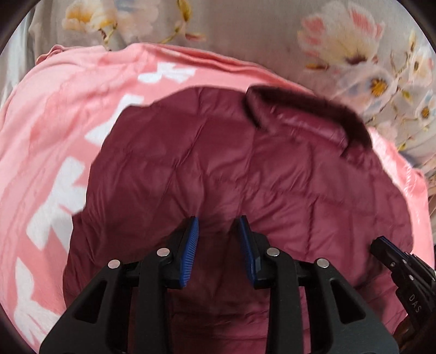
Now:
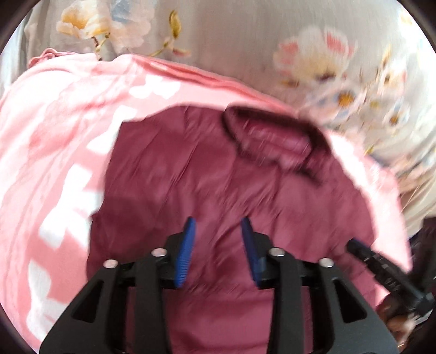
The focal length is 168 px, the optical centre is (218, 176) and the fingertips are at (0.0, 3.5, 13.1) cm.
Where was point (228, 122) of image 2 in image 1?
[251, 104]
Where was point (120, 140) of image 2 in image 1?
[116, 125]
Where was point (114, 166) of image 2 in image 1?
[106, 153]
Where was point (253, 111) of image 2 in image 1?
[281, 92]
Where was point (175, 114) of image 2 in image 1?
[188, 96]
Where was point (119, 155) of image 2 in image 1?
[110, 142]
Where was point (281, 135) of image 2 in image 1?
[315, 121]
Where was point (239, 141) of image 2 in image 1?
[265, 125]
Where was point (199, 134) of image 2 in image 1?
[213, 115]
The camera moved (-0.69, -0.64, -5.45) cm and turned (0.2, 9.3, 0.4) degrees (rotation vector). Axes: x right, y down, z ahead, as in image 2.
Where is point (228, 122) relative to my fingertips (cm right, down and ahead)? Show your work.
In image 1: (251, 104)
Lens distortion: too large to triangulate
Estimated depth ≈ 26.4 cm
Right of the camera ≈ 1.8 cm
Down from the camera ≈ -8.8 cm
From the fingertips = (right, down, depth) − fingertips = (1.8, -8.8, 26.4) − (0.0, 3.5, 13.1) = (1.8, -12.3, 13.3) cm
Would the fingertips close on that exact spot? no
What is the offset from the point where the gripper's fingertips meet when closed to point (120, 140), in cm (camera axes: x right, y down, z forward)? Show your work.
In image 1: (116, 125)
Lens distortion: significant, but it mostly cancels in the depth
With the camera's turn undone = (116, 125) rotated by (-0.2, -9.3, -0.4) degrees = (74, 120)
Disparity in x = 74 − 120 = -46 px
Pixels from centre = 74 − 218 = -144 px
Depth = (focal length × move right − pixels from centre × move ahead) / disparity = (168 × (-0.69) − (-144) × (-5.45)) / (-46) = (-115.92 − 784.8) / (-46) = -900.72 / (-46) = 19.6 cm
Right of the camera ≈ -13.3 cm
Down from the camera ≈ -4.9 cm
From the fingertips = (right, down, depth) − fingertips = (-13.3, -4.9, 19.6) − (0.0, 3.5, 13.1) = (-13.3, -8.4, 6.5) cm
Would the fingertips close on that exact spot? no
